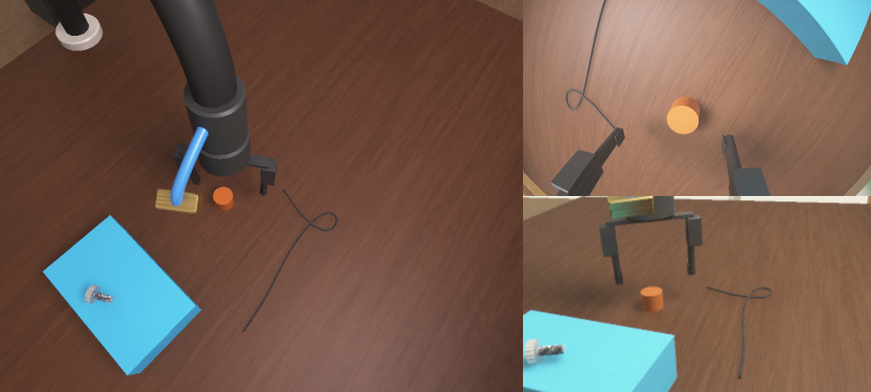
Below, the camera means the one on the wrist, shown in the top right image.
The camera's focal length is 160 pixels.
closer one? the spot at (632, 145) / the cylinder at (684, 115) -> The cylinder at (684, 115)
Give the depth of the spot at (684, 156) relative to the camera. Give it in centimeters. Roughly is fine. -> 21 centimeters
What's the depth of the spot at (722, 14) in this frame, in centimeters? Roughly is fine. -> 14 centimeters
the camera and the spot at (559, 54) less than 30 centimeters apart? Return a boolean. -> True
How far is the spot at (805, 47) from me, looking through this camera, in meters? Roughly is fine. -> 0.15 meters
